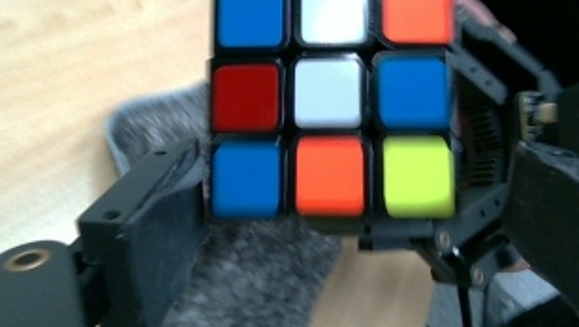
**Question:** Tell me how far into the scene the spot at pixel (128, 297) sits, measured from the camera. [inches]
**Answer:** around 2.9 inches

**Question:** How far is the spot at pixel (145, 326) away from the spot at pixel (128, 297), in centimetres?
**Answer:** around 0.7 centimetres

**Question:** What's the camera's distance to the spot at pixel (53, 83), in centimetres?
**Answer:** around 27.0 centimetres

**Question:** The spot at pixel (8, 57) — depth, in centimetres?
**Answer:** around 26.6 centimetres

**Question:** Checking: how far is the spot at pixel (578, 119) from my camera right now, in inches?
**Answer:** around 6.2 inches

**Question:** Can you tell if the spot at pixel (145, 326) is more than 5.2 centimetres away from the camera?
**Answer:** yes

